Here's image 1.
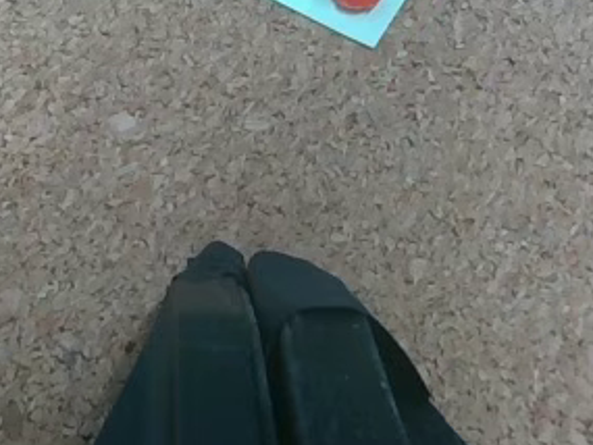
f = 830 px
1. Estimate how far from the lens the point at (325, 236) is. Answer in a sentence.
The camera depth at the point at (325, 236) is 4.4 inches.
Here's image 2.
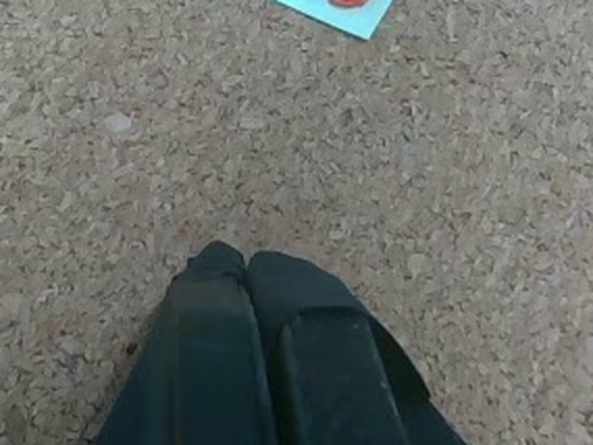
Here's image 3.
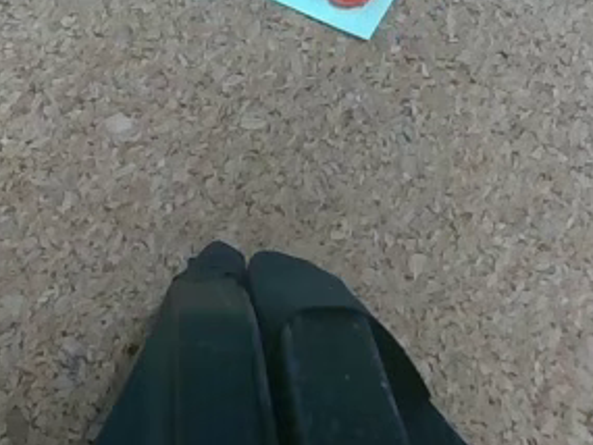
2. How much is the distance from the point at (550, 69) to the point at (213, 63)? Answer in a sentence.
As the crow flies, the point at (550, 69) to the point at (213, 63) is 2.1 inches.
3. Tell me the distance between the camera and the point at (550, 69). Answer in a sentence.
The range from the camera to the point at (550, 69) is 5.2 inches.
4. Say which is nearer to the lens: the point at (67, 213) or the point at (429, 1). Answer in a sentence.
The nearer to the camera, of the point at (67, 213) and the point at (429, 1), is the point at (67, 213).
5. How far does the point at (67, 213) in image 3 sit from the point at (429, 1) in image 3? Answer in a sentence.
The distance from the point at (429, 1) in image 3 to the point at (67, 213) in image 3 is 2.7 inches.
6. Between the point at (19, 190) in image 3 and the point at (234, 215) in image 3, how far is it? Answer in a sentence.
Taking depth into account, the point at (234, 215) in image 3 and the point at (19, 190) in image 3 are 1.1 inches apart.
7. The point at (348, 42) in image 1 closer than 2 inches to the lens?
No
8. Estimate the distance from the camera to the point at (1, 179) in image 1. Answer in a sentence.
Looking through the camera, the point at (1, 179) in image 1 is about 4.2 inches away.
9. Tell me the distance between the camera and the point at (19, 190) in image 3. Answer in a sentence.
Seen from the camera, the point at (19, 190) in image 3 lies at a depth of 4.2 inches.
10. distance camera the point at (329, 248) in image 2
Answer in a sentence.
The estimated depth of the point at (329, 248) in image 2 from the camera is 4.4 inches.
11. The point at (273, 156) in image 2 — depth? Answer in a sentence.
The point at (273, 156) in image 2 sits 4.5 inches from the camera.
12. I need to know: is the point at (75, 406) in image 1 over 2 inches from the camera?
Yes
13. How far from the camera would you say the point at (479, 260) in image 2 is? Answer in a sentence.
The point at (479, 260) in image 2 lies at roughly 4.5 inches from the camera.
